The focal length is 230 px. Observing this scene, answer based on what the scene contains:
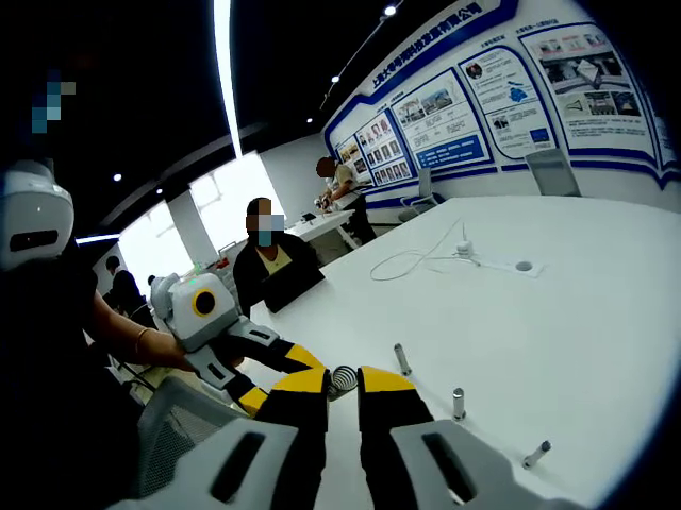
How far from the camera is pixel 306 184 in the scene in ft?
15.908

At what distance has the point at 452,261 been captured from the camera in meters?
0.532

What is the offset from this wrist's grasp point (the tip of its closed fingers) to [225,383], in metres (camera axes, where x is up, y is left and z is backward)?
(-0.041, 0.106, -0.026)

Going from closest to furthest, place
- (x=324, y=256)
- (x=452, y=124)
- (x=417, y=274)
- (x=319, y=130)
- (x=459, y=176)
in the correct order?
(x=417, y=274) → (x=452, y=124) → (x=459, y=176) → (x=324, y=256) → (x=319, y=130)

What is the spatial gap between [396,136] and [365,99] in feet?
2.784

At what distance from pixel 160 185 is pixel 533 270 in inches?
213.96

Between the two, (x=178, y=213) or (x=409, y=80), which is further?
(x=178, y=213)

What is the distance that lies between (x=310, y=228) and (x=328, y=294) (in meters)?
1.887

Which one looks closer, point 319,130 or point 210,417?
point 210,417

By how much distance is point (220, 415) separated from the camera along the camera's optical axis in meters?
0.260

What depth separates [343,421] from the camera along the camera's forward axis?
25.3 cm

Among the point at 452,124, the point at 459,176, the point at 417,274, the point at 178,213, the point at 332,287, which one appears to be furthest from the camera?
the point at 178,213

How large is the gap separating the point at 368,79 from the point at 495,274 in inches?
134.64

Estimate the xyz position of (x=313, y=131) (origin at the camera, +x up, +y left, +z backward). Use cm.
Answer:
(314.8, 74.2, -466.0)

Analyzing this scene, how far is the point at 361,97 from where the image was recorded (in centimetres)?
284.1

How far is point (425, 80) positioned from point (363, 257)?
7.819ft

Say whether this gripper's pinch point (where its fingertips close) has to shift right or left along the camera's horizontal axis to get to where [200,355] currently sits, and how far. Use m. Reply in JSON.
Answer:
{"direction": "left", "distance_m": 0.143}

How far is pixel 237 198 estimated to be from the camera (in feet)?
14.367

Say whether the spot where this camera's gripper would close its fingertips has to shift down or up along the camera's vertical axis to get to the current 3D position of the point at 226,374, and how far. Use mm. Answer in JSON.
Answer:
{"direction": "down", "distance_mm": 37}

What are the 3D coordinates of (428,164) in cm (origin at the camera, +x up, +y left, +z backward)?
(129.1, -109.5, -258.4)

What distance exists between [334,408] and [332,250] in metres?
3.153

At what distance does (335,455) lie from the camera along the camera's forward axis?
202 mm

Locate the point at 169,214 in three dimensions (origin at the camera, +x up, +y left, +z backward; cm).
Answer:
(109.6, 392.6, -382.4)

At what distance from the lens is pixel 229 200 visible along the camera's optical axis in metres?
4.320

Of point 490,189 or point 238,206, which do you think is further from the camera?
point 238,206

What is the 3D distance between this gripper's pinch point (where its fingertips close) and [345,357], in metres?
0.280

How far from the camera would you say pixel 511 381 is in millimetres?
192
